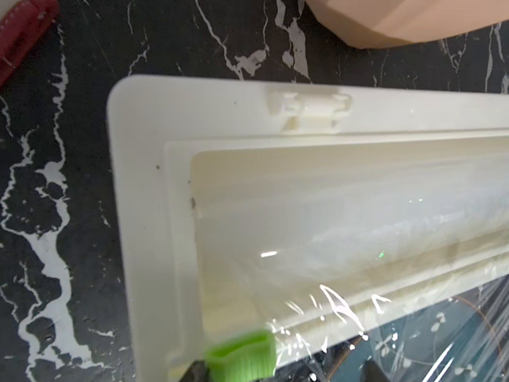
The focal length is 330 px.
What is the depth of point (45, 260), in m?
0.143
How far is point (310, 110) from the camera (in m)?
0.109
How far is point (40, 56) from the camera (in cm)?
13.8
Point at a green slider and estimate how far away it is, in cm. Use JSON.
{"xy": [243, 360], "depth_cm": 9.8}
